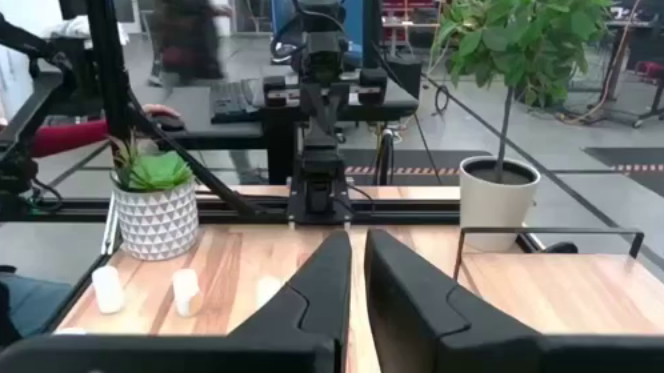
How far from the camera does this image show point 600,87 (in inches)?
197.66

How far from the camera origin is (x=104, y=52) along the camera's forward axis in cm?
74.0

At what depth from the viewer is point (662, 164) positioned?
12.121 feet

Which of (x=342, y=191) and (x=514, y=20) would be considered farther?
(x=342, y=191)

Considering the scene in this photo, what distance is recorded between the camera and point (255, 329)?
6.1cm

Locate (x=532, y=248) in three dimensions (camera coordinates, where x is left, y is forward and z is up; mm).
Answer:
(-347, 766, -107)

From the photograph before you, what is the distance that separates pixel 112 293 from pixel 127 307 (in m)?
0.035

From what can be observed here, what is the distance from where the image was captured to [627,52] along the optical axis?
4.842m

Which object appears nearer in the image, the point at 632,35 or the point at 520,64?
the point at 520,64

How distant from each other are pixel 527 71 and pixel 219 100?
1.285m

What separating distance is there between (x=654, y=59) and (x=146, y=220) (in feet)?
18.724

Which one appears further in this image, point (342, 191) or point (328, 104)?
point (342, 191)

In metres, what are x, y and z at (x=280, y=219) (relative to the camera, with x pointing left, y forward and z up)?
(0.111, 0.934, -0.070)

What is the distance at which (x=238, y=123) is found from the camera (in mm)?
1466

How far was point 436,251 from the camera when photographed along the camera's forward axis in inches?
32.66

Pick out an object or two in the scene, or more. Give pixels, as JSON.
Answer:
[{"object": "red sleeve", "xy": [70, 137]}]

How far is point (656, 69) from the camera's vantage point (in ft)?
15.661

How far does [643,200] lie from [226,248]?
3.242 metres
